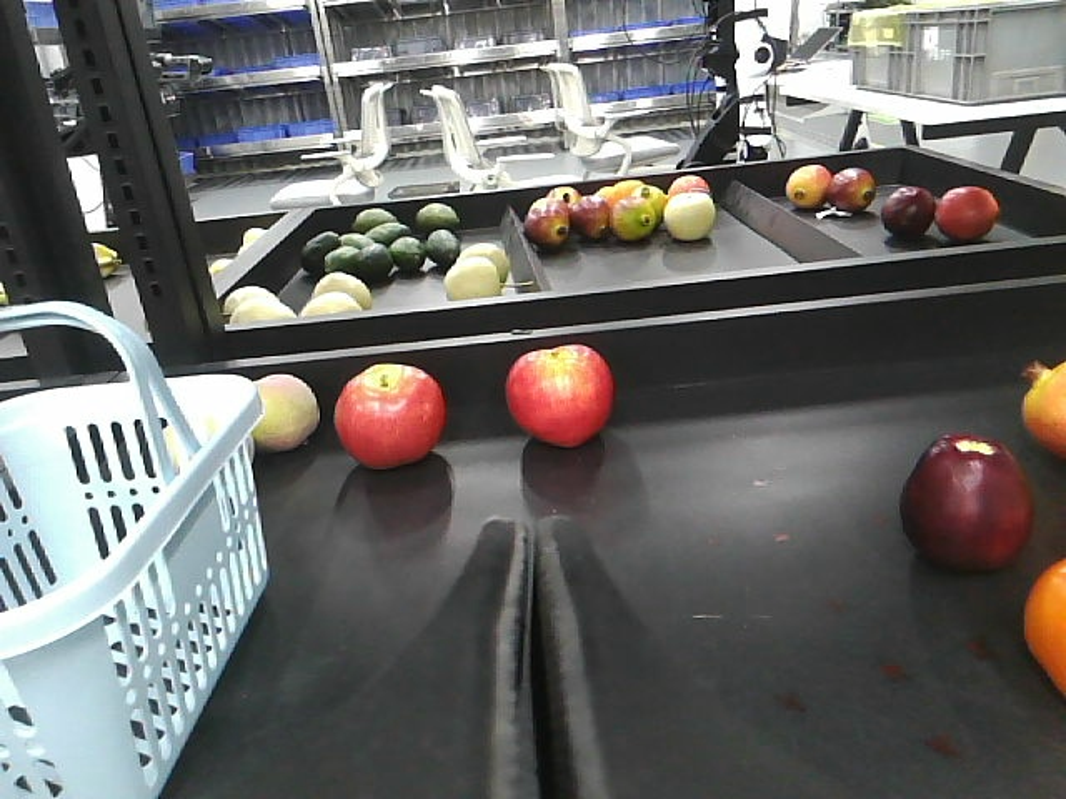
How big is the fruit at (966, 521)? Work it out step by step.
Actual span: about 8.4 cm
Edges: (966, 435), (966, 570)
Apparent span = 570 - 435 = 135 px
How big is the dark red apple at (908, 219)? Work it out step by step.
Actual span: about 7.5 cm
Edges: (908, 187), (908, 238)
Apparent span = 238 - 187 = 51 px
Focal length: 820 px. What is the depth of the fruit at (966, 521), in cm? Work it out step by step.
Depth = focal length * actual span / apparent span = 820 * 8.4 / 135 = 51.0 cm
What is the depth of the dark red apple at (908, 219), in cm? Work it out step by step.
Depth = focal length * actual span / apparent span = 820 * 7.5 / 51 = 120.6 cm
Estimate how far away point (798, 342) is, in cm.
83.9
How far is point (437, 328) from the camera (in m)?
0.943
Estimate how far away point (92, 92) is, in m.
0.769
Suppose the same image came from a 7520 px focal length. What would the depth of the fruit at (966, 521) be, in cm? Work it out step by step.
Depth = focal length * actual span / apparent span = 7520 * 8.4 / 135 = 467.9 cm
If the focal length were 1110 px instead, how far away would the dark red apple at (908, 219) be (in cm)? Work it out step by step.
Depth = focal length * actual span / apparent span = 1110 * 7.5 / 51 = 163.2 cm
